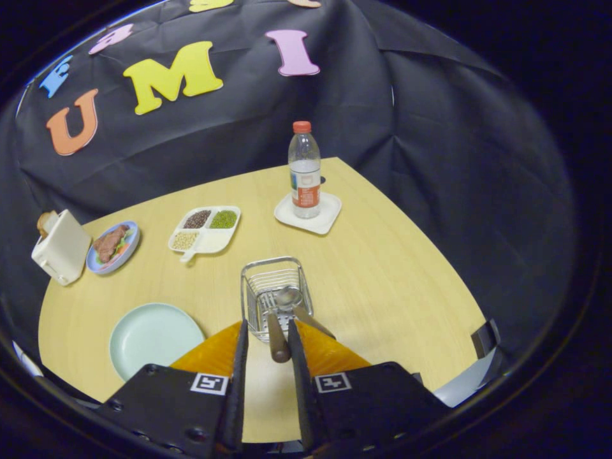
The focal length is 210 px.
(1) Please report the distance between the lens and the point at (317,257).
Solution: 0.372 meters.
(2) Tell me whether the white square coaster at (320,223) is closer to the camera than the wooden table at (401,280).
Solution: No.
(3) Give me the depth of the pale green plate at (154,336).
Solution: 0.220 meters.
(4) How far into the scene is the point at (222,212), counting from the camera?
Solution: 0.465 meters.
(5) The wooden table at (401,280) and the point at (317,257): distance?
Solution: 0.161 meters.
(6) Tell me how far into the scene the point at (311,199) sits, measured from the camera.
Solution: 0.411 meters.
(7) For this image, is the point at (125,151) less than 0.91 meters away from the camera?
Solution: Yes.
